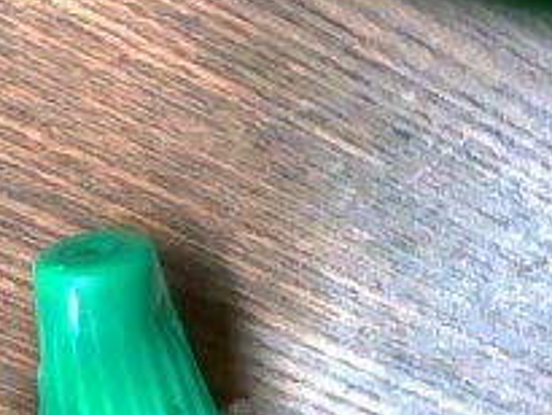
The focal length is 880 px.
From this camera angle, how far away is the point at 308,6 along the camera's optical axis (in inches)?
3.74

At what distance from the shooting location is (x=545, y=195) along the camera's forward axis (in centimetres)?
11.1

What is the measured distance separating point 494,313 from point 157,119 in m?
0.051

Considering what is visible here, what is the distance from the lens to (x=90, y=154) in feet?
0.316

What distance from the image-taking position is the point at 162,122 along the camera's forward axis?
0.097 meters

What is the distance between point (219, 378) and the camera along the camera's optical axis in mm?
112

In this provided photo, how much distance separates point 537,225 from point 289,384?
3.6 centimetres

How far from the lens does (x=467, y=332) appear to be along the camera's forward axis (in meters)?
0.117

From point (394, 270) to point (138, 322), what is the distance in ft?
0.124

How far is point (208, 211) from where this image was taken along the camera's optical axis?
10.2 centimetres

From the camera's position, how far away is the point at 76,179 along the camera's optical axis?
9.7 cm

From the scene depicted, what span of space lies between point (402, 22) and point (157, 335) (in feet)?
0.142

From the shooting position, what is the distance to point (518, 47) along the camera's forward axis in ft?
0.336

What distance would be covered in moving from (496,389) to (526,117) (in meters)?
0.038

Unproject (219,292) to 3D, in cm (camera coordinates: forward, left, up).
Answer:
(10.7, 0.7, -1.0)

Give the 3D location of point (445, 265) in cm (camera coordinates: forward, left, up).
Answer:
(11.2, -2.0, -0.7)

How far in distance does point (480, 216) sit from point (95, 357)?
5.1cm

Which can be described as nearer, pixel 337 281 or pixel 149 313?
pixel 149 313

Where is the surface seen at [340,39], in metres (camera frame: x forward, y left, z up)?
(0.097, -0.007, 0.019)

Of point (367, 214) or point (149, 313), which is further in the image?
point (367, 214)
